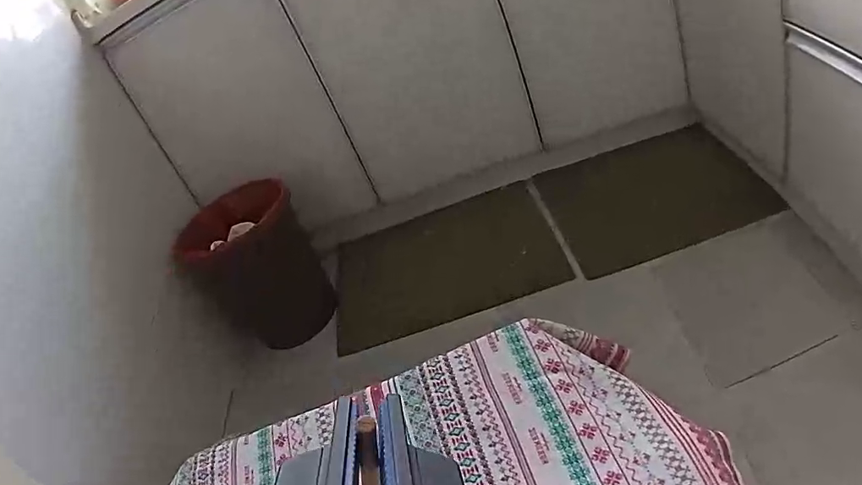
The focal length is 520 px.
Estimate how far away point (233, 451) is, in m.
0.597
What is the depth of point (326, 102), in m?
1.049
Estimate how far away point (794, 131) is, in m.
0.650
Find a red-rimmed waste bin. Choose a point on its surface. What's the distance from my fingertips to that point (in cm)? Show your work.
Where the fingertips would meet: at (374, 430), depth ≈ 12.9 cm
Red-rimmed waste bin: at (267, 278), depth ≈ 100.7 cm
Forward = object depth − fingertip depth = 100.7 − 12.9 = 87.8 cm
Right of the fingertips ≈ -20.1 cm
Down from the fingertips ≈ -5.1 cm
Straight-line distance = √(forward² + right² + down²) = √(87.8² + (-20.1)² + (-5.1)²) = 90.2 cm
